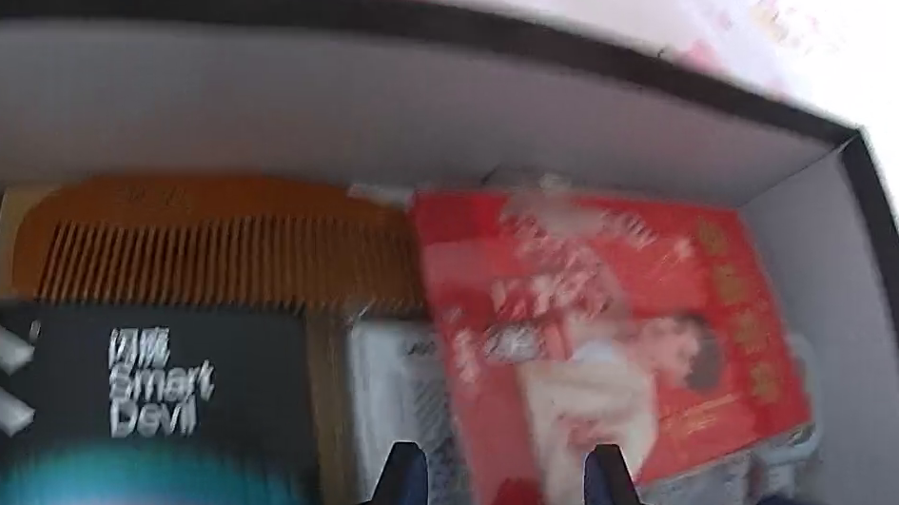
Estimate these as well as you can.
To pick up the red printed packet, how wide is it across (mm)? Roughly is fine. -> About 95 mm
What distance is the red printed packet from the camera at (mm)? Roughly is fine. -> About 180 mm
